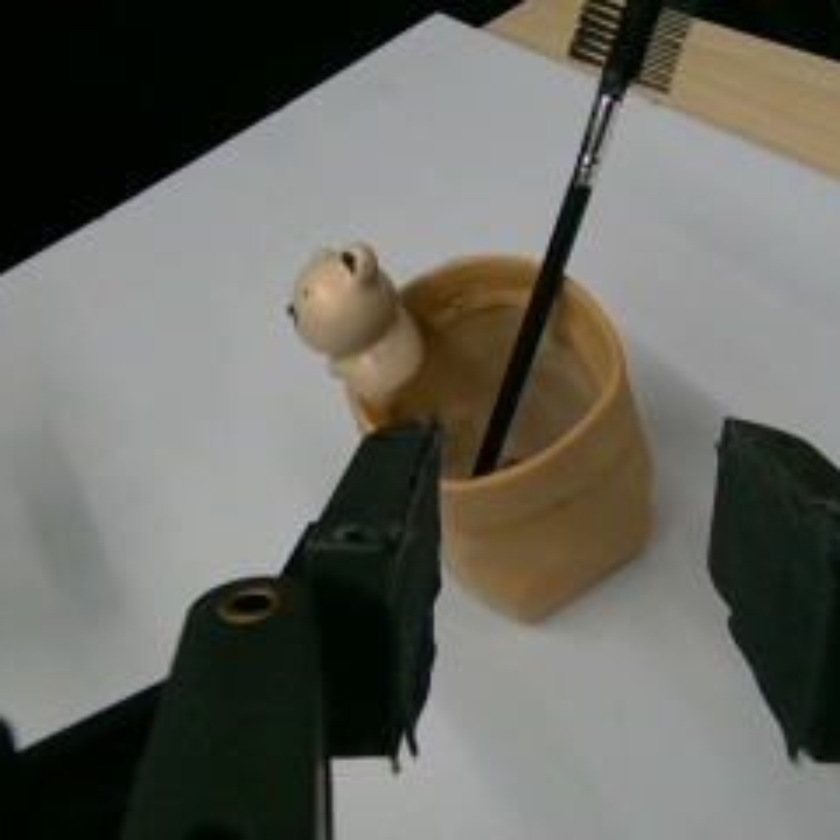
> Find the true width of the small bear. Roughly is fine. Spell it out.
One inch
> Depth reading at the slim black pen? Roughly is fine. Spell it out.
Seven inches
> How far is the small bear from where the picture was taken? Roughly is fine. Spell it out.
Seven inches
